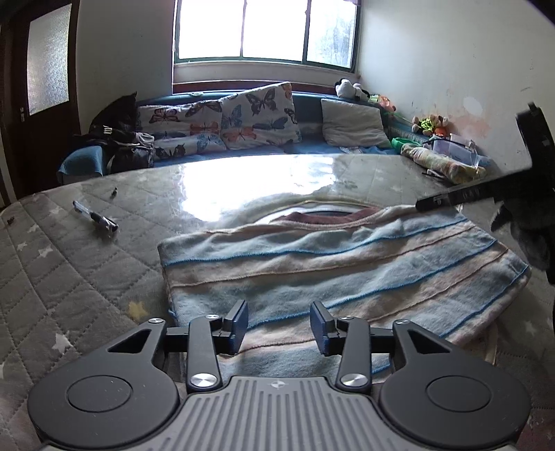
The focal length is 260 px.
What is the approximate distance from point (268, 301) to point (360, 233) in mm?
147

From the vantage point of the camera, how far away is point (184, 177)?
1.304 ft

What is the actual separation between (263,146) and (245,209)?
4.948ft

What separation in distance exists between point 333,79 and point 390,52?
0.76 metres

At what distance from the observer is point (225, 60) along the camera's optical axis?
2113 mm

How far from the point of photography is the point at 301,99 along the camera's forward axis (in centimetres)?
182.7

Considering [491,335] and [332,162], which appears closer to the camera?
[491,335]

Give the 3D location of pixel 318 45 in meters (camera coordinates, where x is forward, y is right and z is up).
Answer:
(2.301, 0.449, 2.290)

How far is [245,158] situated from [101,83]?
1.79 meters

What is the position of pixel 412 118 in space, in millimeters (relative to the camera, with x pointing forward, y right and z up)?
(2049, 1288, 1220)

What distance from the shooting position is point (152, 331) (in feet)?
0.27

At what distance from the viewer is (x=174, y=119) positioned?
1483 mm

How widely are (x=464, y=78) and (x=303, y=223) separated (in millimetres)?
2252

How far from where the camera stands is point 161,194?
34.8 centimetres

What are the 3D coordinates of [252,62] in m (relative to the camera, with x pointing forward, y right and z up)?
(2.124, -0.273, 1.831)

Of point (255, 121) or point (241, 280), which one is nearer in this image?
point (241, 280)

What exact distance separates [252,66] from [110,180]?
2434 millimetres

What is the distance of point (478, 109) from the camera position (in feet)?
4.44

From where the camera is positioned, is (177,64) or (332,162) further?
(177,64)

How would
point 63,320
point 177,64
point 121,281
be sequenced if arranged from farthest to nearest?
point 177,64 > point 121,281 > point 63,320

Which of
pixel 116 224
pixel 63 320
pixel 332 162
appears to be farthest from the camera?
pixel 332 162

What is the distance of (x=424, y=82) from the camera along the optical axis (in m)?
1.76

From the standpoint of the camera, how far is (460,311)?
0.19 metres
